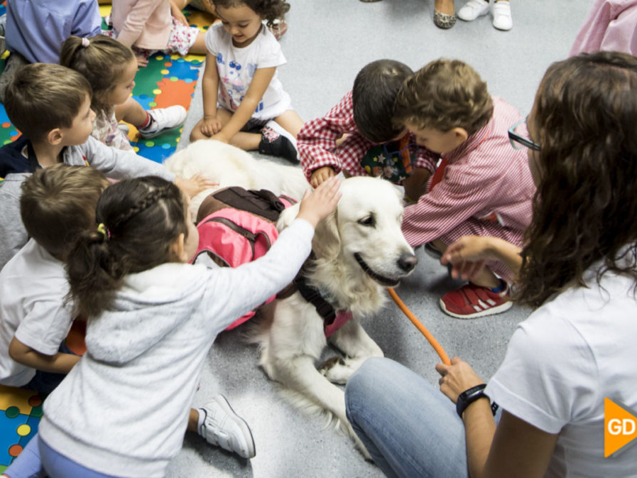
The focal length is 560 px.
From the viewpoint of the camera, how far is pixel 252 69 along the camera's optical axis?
233cm

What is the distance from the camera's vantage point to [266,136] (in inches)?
94.5

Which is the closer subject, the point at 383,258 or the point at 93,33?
the point at 383,258

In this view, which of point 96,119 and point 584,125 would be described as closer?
point 584,125

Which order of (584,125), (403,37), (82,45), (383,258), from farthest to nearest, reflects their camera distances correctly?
(403,37) → (82,45) → (383,258) → (584,125)

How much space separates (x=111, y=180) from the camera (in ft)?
6.42

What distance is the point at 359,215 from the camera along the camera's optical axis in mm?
1464

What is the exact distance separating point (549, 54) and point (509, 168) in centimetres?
165

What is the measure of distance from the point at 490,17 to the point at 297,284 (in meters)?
2.37

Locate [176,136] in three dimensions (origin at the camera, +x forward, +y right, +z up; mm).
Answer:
(2477, -622, 451)

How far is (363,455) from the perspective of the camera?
4.96 ft

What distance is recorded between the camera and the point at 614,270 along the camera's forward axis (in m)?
0.82

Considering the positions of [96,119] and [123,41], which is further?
[123,41]

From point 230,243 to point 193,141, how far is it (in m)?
1.01

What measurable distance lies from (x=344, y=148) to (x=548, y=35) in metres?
1.77

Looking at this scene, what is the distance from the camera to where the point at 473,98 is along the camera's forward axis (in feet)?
5.14

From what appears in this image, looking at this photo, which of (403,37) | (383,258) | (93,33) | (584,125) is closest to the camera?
(584,125)

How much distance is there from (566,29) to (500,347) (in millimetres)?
2202

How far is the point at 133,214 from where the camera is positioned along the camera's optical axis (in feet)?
3.66

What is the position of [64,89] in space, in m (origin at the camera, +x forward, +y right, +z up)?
(1.65, -0.73, 0.43)

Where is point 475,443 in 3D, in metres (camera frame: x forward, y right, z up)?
(1.05, 0.30, -0.38)

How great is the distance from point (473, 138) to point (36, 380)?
1415 millimetres

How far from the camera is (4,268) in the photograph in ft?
4.91
